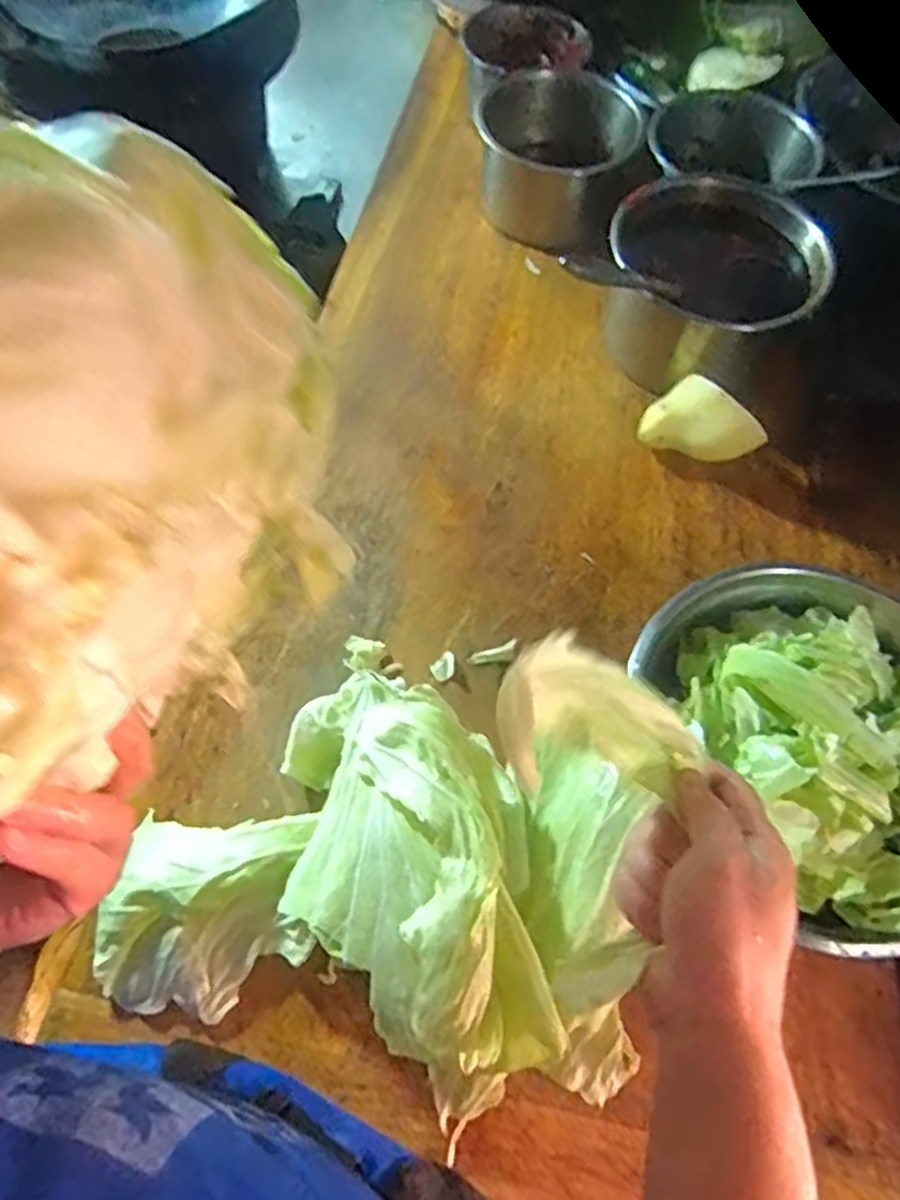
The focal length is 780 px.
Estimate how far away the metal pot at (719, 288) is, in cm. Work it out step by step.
Edge pixels: (610, 289), (831, 289)
Physical size ≈ 18.6 cm
Apparent size = 831 - 610 = 221 px
Depth = focal length × physical size / apparent size = 780 × 18.6 / 221 = 65.6 cm
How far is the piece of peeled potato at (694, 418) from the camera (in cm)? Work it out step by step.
Edge pixels: (636, 434), (767, 435)
Physical size ≈ 10.5 cm
Apparent size = √((767 - 636)² + (435 - 434)²) = 131 px
Depth = focal length × physical size / apparent size = 780 × 10.5 / 131 = 62.5 cm
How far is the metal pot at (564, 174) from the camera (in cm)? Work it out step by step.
Edge pixels: (558, 70), (558, 256)
Physical size ≈ 17.8 cm
Apparent size = 256 - 70 = 186 px
Depth = focal length × physical size / apparent size = 780 × 17.8 / 186 = 74.6 cm
